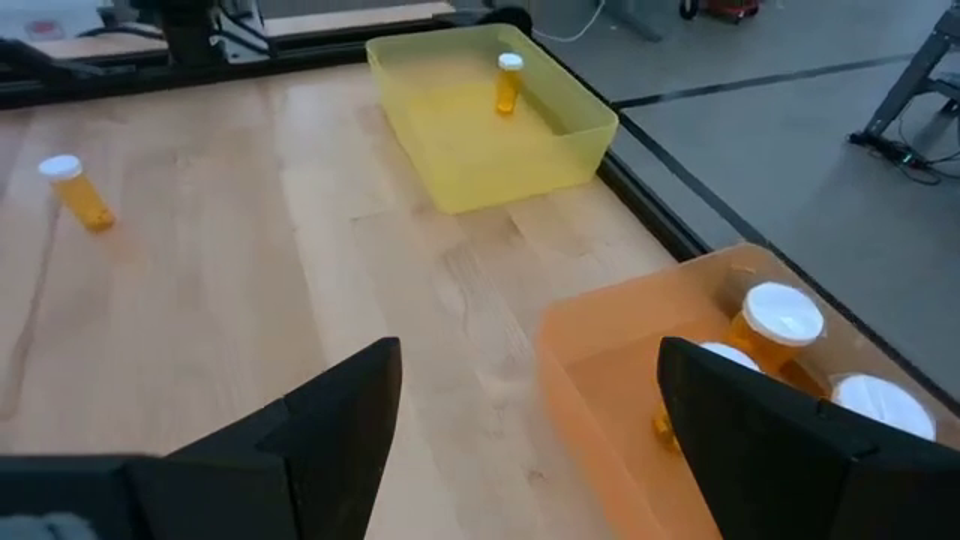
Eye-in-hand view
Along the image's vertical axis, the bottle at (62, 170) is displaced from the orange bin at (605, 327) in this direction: up.
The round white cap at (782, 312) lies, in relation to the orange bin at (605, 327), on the right side of it in the image.
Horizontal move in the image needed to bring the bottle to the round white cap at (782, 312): right.
